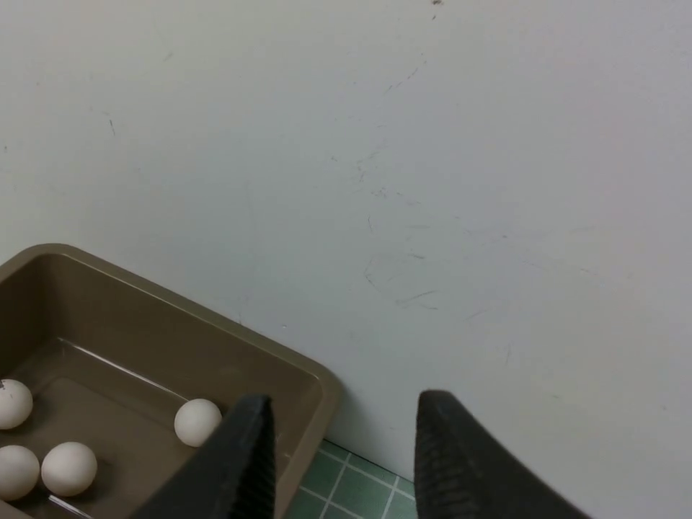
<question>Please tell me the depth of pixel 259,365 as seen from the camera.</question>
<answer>About 56.1 cm.</answer>
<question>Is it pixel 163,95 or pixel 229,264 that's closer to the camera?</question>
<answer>Pixel 163,95.</answer>
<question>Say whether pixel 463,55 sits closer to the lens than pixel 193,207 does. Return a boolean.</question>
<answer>True</answer>
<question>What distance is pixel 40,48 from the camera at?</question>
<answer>About 48.0 cm.</answer>
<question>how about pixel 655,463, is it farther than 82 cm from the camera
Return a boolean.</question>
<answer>False</answer>
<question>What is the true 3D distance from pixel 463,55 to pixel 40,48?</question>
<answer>About 31.3 cm.</answer>
